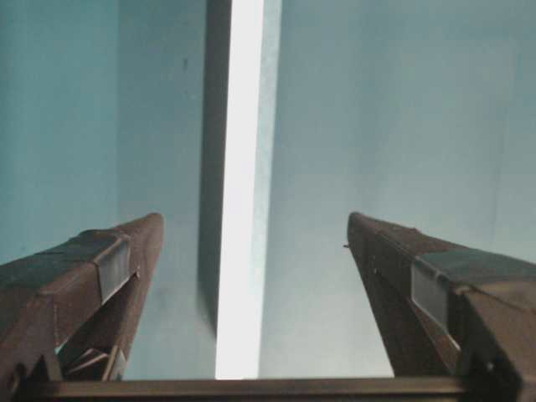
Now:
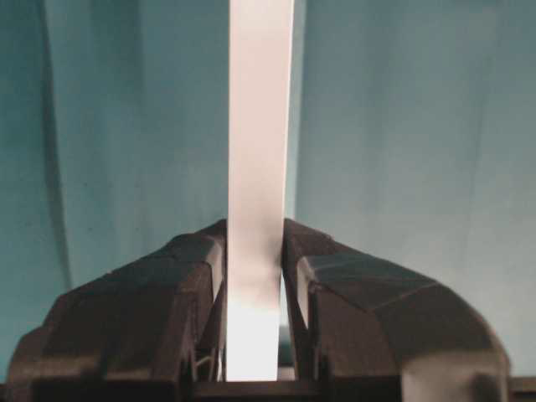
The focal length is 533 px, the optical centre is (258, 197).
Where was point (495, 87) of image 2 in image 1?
[521, 101]
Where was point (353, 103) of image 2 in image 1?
[337, 117]
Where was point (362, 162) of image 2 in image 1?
[348, 196]
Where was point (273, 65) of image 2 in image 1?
moved
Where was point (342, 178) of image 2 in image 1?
[321, 216]
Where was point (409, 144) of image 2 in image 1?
[411, 173]
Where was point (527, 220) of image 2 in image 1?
out of view
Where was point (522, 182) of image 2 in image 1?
out of view
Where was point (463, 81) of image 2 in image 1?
[480, 92]
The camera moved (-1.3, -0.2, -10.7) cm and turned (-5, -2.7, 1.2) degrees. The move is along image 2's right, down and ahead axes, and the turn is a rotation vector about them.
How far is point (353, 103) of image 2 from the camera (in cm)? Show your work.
In image 1: (337, 117)
Lens distortion: small
Without the rotation = (337, 117) rotated by (5, 2.7, -1.2) degrees = (362, 66)
Shift in y = 66 - 103 = -37 px
Pixels from centre = 66 - 197 = -131 px
Depth = (focal length · move down - pixels from centre · move ahead) / shift = (533 · (-0.2) - (-131) · (-10.7)) / (-37) = (-106.6 - 1401.7) / (-37) = -1508.3 / (-37) = 40.8 cm
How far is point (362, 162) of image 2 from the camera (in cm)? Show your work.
In image 1: (348, 196)
Lens distortion: small
Without the rotation = (348, 196) rotated by (5, 2.7, -1.2) degrees = (374, 147)
Shift in y = 147 - 162 = -15 px
Pixels from centre = 147 - 197 = -50 px
Depth = (focal length · move down - pixels from centre · move ahead) / shift = (533 · (-0.2) - (-50) · (-10.7)) / (-15) = (-106.6 - 535) / (-15) = -641.6 / (-15) = 42.8 cm
